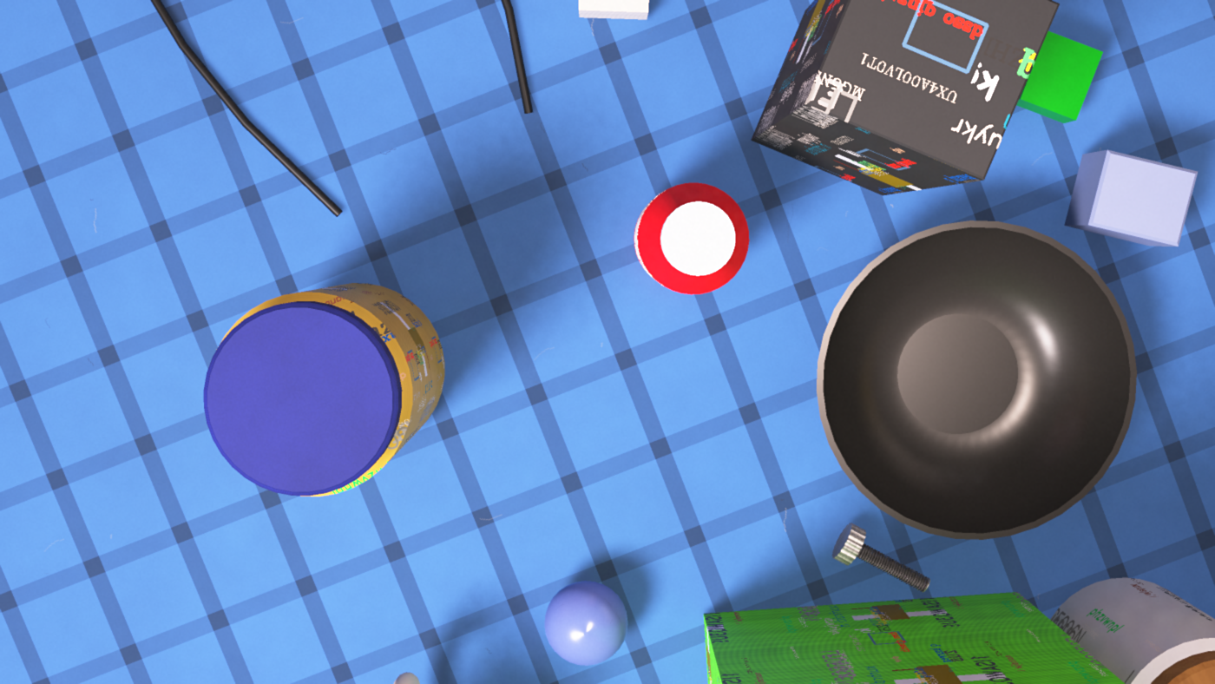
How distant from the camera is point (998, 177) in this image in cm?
73.6

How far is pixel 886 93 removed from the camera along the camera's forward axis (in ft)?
1.760

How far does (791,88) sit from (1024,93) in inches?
5.91

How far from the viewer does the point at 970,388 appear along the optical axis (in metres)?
0.739

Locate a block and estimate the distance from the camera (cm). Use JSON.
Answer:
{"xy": [1060, 78], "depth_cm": 71.4}

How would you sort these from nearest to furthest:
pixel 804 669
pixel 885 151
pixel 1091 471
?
pixel 885 151
pixel 804 669
pixel 1091 471

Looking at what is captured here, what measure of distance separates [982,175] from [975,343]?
0.212 meters

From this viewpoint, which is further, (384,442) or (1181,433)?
(1181,433)

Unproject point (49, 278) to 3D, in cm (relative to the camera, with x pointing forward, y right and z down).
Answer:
(73.8, -26.9, -3.1)

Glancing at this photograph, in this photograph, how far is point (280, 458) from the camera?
59.3 cm

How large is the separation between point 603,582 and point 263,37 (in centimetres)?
30.9

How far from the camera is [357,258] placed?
29.05 inches

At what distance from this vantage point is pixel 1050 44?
0.713 m

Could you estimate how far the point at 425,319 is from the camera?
723 millimetres

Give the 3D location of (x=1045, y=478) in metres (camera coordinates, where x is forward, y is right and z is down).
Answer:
(0.724, 0.207, 0.065)

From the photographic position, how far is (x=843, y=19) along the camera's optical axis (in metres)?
0.535

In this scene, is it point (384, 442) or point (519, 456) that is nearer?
point (384, 442)

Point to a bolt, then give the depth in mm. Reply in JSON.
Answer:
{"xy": [857, 548], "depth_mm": 729}

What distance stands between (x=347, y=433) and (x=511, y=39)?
0.231 meters
